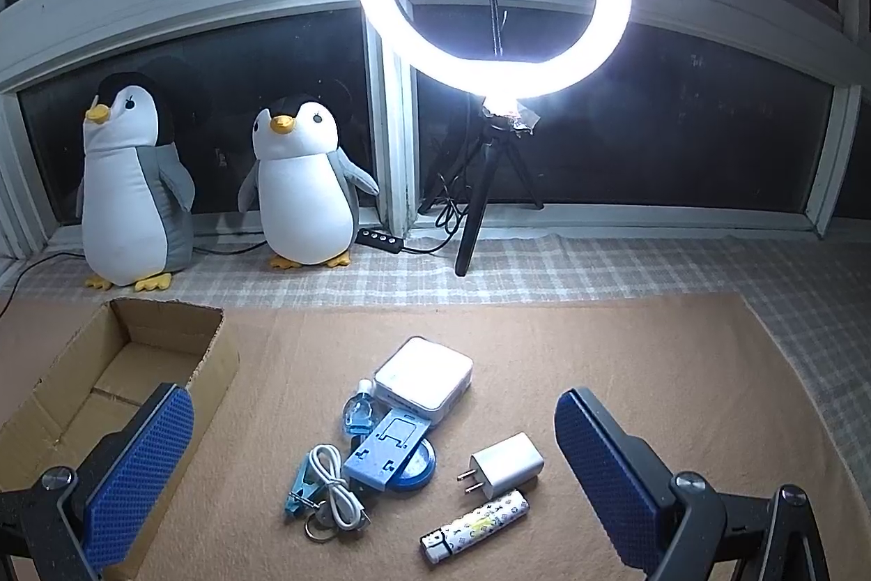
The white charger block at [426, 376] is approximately 3 inches in width.
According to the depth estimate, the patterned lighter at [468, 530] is 10 inches from the camera.
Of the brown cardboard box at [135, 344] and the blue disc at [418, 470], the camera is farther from the brown cardboard box.
